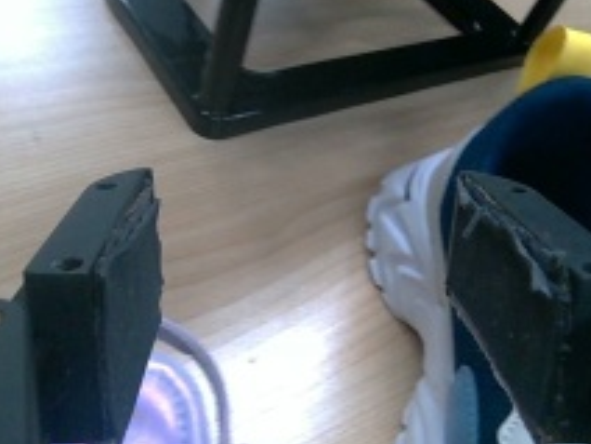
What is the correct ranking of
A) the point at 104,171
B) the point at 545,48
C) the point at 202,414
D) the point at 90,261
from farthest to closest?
1. the point at 104,171
2. the point at 545,48
3. the point at 202,414
4. the point at 90,261

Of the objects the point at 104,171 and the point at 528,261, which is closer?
the point at 528,261

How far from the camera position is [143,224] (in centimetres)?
9.6

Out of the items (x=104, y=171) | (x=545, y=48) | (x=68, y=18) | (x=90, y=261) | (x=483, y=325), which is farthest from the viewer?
(x=68, y=18)

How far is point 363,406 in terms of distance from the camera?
0.747 feet

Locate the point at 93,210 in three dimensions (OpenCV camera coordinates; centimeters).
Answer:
(-3.1, -0.2, 9.1)

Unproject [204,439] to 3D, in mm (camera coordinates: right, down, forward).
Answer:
(-30, 71, 196)

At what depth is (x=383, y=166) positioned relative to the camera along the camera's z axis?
0.32 m

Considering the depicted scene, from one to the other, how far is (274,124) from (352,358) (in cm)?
12.9

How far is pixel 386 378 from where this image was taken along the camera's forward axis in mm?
238

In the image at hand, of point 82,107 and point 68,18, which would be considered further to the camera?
point 68,18

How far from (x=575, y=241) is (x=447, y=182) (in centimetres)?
14.9

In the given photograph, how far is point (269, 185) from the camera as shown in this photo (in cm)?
28.4

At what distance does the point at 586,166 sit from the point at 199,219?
15.3 centimetres

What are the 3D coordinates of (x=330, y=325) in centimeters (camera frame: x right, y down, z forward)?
(1.4, 4.2, 24.6)

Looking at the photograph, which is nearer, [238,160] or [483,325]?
[483,325]

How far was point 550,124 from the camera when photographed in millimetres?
218

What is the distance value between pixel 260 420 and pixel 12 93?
186 mm

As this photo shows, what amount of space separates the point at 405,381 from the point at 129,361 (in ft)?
0.56

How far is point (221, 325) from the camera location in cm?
23.1

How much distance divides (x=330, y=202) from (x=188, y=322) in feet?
0.31

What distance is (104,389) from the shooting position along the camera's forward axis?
0.08m

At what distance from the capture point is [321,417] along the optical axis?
22.0cm
